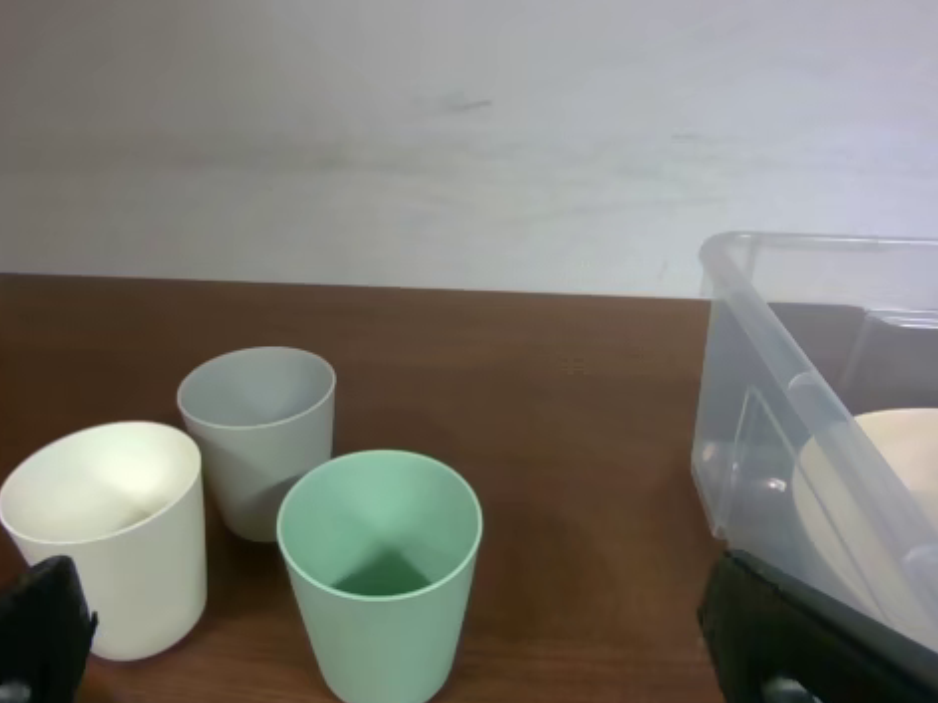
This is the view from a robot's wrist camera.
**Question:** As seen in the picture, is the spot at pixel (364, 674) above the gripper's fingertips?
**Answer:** no

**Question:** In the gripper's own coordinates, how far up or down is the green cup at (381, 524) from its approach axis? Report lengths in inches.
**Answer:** 5 down

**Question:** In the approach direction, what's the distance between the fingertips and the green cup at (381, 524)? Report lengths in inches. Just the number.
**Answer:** 6

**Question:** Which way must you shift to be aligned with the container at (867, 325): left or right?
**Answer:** right

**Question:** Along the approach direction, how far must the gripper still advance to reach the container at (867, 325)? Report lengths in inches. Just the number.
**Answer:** 10

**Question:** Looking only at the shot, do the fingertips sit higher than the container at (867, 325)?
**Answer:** no

